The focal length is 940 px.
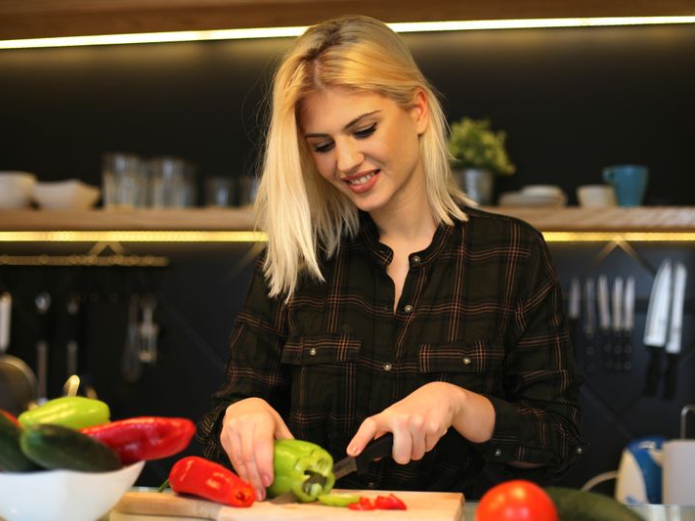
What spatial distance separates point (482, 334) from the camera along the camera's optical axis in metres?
1.69

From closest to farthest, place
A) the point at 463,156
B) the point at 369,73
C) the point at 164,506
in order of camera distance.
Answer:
the point at 164,506, the point at 369,73, the point at 463,156

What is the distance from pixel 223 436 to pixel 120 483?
344mm

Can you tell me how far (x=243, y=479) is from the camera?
144cm

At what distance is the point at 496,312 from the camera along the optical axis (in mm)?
1711

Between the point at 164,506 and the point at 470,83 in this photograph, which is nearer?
the point at 164,506

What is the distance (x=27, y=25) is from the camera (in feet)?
10.8

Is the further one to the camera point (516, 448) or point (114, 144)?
point (114, 144)

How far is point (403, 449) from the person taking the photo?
138 cm

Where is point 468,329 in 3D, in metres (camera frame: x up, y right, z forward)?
(-0.13, 0.22, 1.70)

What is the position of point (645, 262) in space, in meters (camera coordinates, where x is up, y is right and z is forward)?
(-0.01, 0.97, 3.09)

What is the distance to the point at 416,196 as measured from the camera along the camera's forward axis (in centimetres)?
180

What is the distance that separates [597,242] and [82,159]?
1880 mm

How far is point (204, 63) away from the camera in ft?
11.2

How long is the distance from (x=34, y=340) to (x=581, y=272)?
1.99m

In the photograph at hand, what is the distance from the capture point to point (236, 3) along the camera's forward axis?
117 inches

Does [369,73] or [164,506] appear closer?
[164,506]

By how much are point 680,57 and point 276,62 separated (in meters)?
1.38

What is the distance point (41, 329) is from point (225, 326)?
695 mm

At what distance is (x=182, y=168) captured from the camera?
314 cm

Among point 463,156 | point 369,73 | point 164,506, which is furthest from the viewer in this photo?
point 463,156

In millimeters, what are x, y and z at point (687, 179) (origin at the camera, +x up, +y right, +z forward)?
(265, 1110, 3082)

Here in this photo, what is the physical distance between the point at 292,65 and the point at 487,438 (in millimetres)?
737
